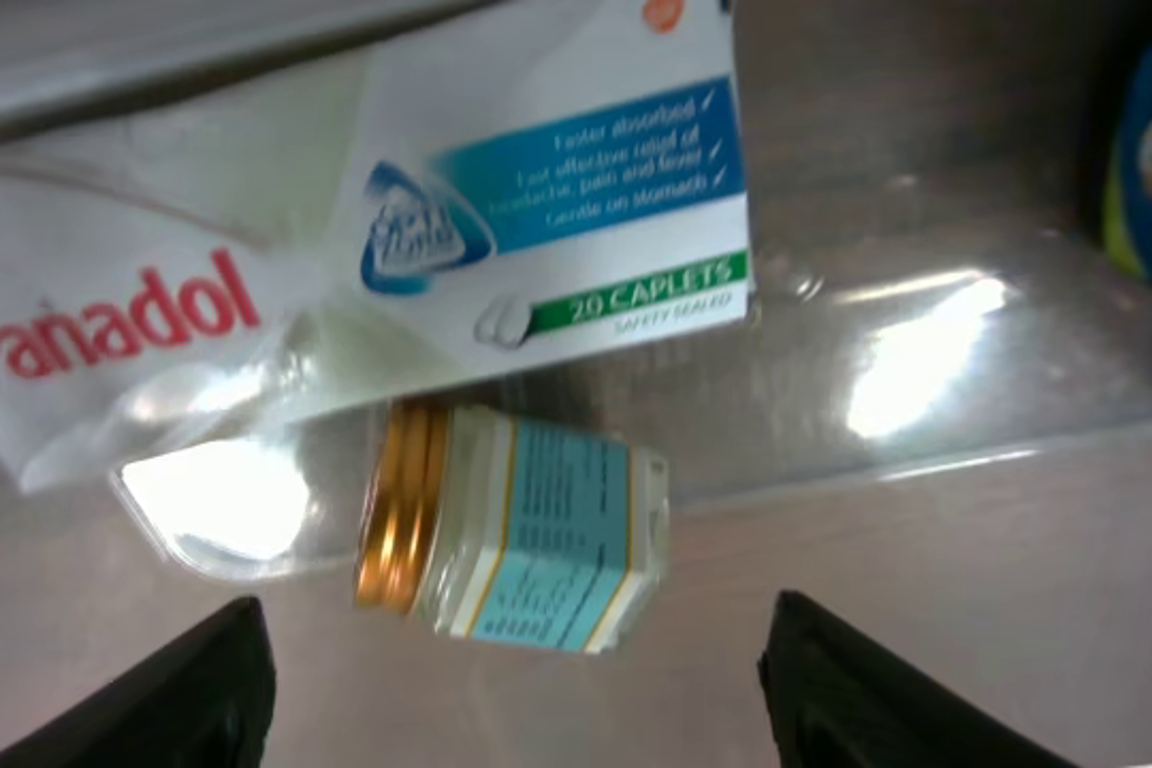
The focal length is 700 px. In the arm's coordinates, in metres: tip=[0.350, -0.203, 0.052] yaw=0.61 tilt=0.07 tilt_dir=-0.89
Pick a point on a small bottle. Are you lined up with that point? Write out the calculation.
Small bottle: pixel (515, 519)
Spot straight below the gripper: (520, 532)
Gap right in the picture ≈ -0.001 m
Gap up in the picture ≈ 0.001 m
Picture right, in the arm's axes = (cos(yaw), sin(yaw)) = (cos(0.61), sin(0.61)) = (0.820, 0.573)
Picture up, in the arm's axes = (-sin(yaw), cos(yaw)) = (-0.573, 0.820)
Move = gap right * picture right + gap up * picture up = -0.001 * (0.820, 0.573) + 0.001 * (-0.573, 0.820) = (-0.001, 0.000) m
New position = tip + move = (0.350, -0.203) + (-0.001, 0.000) = (0.349, -0.203) m
Distance to move = sqrt((-0.001)^2 + 0.000^2) = 0.001 m
Lined up (within 0.02 m)? 0.001 < 0.02, so yes
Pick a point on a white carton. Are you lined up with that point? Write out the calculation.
White carton: pixel (429, 214)
Spot straight below the gripper: (520, 532)
Gap right in the picture ≈ -0.012 m
Gap up in the picture ≈ 0.051 m
Picture right, in the arm's axes = (cos(yaw), sin(yaw)) = (cos(0.61), sin(0.61)) = (0.820, 0.573)
Picture up, in the arm's axes = (-sin(yaw), cos(yaw)) = (-0.573, 0.820)
Move = gap right * picture right + gap up * picture up = -0.012 * (0.820, 0.573) + 0.051 * (-0.573, 0.820) = (-0.039, 0.035) m
New position = tip + move = (0.350, -0.203) + (-0.039, 0.035) = (0.311, -0.168) m
Distance to move = sqrt((-0.039)^2 + 0.035^2) = 0.052 m
Lined up (within 0.02 m)? 0.052 >= 0.02, so no
